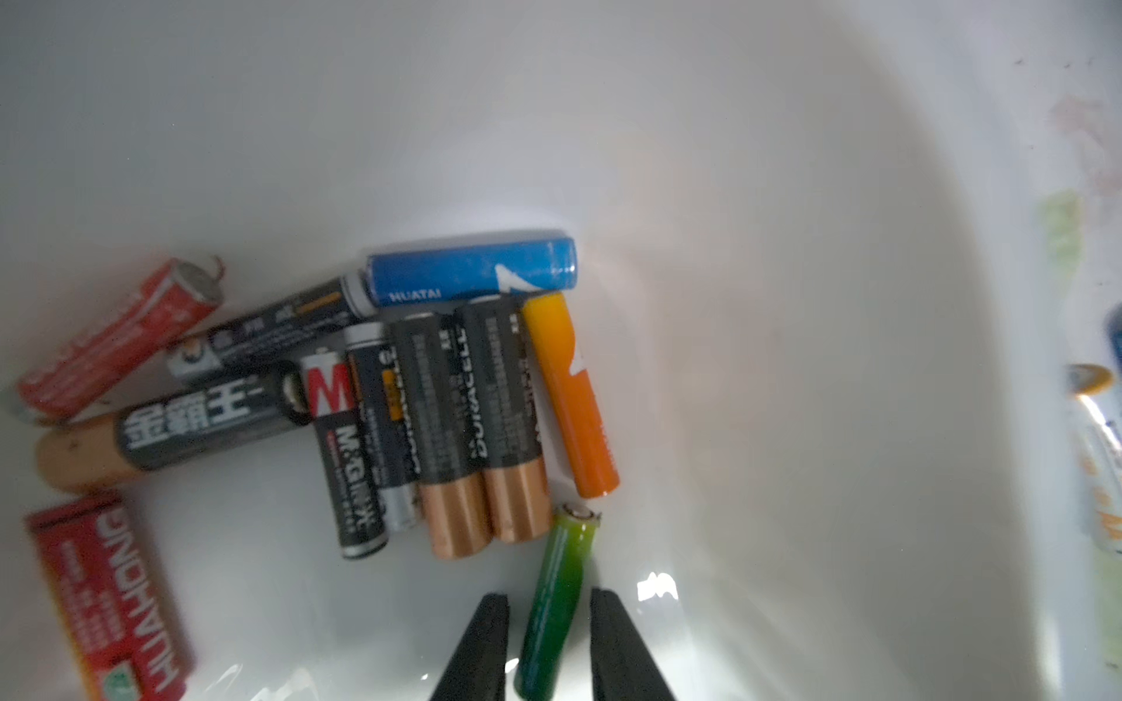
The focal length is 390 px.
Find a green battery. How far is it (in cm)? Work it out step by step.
Position in the image: (564, 559)
Opposite edges: (533, 598), (575, 609)
Size in the image = sqrt((575 - 533)^2 + (609 - 598)^2) = 43 px
Actual size ≈ 1.0 cm
Distance from the camera = focal length * actual size / size in the image = 390 * 1.0 / 43 = 9.1 cm
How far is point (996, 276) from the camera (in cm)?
9.2
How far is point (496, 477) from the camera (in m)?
0.080
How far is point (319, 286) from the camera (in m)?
0.082
